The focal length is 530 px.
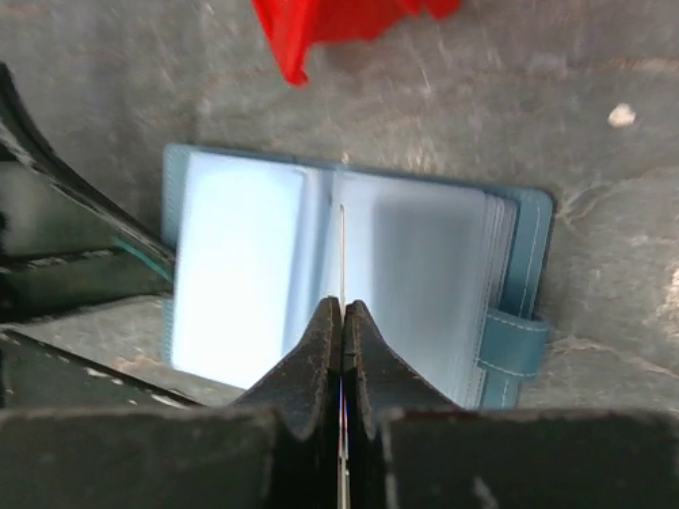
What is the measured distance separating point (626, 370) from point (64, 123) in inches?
11.19

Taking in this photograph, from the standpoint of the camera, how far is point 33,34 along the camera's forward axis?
284 millimetres

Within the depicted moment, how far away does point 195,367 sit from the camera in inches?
9.24

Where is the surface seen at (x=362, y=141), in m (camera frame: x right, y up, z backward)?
(0.009, 0.044, -0.208)

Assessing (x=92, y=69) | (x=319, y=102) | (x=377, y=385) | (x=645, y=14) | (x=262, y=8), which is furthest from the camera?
(x=92, y=69)

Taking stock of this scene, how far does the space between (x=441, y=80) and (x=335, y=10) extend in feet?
0.174

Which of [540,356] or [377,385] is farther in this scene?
[540,356]

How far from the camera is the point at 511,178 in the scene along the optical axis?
184 mm

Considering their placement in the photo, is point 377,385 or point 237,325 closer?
point 377,385

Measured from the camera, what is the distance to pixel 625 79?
0.545ft

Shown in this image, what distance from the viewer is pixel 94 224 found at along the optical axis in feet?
0.714

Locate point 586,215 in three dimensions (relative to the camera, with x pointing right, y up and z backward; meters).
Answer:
(0.083, 0.013, -0.175)

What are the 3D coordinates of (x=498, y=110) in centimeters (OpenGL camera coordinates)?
(5.6, 5.1, -18.4)

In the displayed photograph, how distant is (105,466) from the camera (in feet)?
0.106

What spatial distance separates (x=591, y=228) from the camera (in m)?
0.175

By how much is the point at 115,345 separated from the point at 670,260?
25.4cm

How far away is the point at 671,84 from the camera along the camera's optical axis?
0.527 feet

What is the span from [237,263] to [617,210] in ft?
0.469

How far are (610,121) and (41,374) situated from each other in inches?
12.38

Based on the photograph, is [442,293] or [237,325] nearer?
[442,293]

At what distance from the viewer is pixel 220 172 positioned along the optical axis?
0.219 m

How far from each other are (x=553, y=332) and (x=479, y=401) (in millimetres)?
36

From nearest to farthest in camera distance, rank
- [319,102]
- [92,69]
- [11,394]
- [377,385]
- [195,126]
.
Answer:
[377,385]
[319,102]
[195,126]
[92,69]
[11,394]
